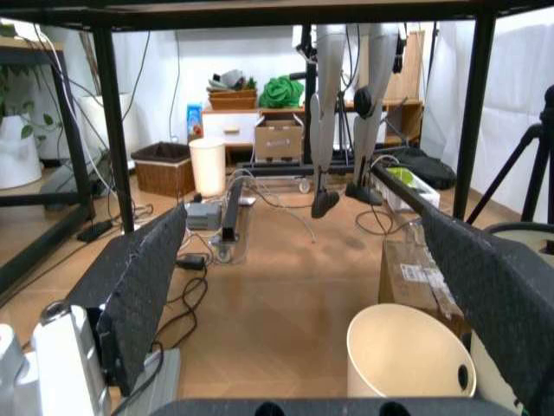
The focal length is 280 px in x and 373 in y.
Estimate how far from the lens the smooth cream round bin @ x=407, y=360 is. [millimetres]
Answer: 639 millimetres
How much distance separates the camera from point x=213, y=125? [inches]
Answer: 89.2 inches
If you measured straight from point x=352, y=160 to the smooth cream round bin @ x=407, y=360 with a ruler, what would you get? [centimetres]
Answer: 153.7 centimetres
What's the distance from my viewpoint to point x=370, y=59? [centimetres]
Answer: 114.3 centimetres
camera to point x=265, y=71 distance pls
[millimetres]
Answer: 2470 millimetres
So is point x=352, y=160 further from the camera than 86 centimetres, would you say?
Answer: Yes
